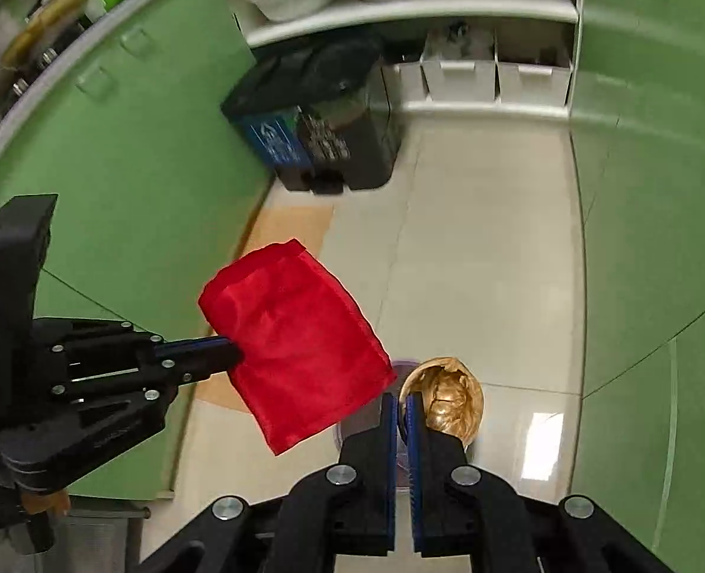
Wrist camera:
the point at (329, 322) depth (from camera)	21.8 cm.
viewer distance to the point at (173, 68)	67.8 cm.
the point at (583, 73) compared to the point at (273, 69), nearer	The point at (583, 73).
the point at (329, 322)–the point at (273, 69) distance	89.5 cm.
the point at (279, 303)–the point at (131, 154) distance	66.8 cm.
